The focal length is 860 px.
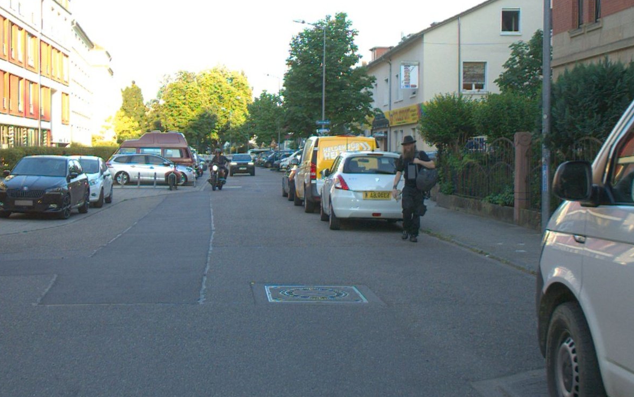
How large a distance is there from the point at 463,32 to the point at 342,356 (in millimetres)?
44986

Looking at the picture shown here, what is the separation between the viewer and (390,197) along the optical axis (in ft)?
53.7

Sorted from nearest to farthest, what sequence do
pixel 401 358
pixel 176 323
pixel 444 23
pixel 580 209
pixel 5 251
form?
pixel 580 209 → pixel 401 358 → pixel 176 323 → pixel 5 251 → pixel 444 23

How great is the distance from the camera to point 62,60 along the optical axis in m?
77.4

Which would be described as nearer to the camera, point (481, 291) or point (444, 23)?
point (481, 291)

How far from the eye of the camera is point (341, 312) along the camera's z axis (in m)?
8.17

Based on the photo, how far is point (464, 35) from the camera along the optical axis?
163 feet

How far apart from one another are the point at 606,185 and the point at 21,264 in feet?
27.9

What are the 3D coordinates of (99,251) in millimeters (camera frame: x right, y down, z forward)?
(-3202, 747, 12572)

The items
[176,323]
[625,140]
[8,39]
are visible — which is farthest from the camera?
[8,39]

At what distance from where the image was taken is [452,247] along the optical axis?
1374 cm

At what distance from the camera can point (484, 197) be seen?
1994 cm

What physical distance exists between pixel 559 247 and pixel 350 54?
47412 millimetres

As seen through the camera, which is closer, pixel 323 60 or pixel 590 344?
pixel 590 344

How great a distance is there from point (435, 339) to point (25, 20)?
6186 centimetres

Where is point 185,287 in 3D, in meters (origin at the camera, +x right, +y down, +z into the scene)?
(-1.39, 0.89, 9.07)

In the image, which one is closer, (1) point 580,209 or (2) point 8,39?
(1) point 580,209

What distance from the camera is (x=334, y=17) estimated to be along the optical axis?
2065 inches

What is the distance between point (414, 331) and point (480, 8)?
4457cm

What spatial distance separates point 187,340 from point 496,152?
1553cm

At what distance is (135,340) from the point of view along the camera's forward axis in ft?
21.9

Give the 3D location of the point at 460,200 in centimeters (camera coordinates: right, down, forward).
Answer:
(349, 5, 2148)

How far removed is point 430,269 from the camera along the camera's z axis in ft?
36.0
